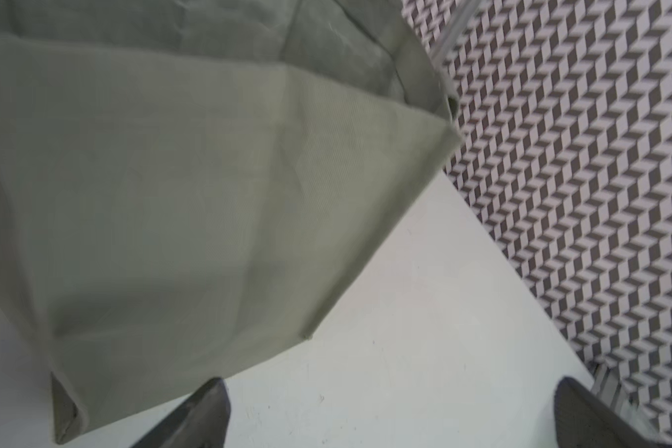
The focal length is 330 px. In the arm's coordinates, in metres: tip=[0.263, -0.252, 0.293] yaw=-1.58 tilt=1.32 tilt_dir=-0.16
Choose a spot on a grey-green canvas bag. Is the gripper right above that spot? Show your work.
Grey-green canvas bag: pixel (161, 189)
Spot straight below the gripper: below the image
Error right in the image ~ -0.075 m
Error up in the image ~ 0.057 m
Image right, in the arm's axes = (cos(yaw), sin(yaw)) = (cos(-1.58), sin(-1.58)) = (-0.009, -1.000)
Image up, in the arm's axes = (-sin(yaw), cos(yaw)) = (1.000, -0.009)
Move = error right * image right + error up * image up = -0.075 * (-0.009, -1.000) + 0.057 * (1.000, -0.009) = (0.058, 0.074) m
Target = tip + move = (0.263, -0.252) + (0.058, 0.074) = (0.321, -0.178) m
Distance to move = sqrt(0.058**2 + 0.074**2) = 0.094 m
Lined up (within 0.02 m)? 0.094 >= 0.02, so no
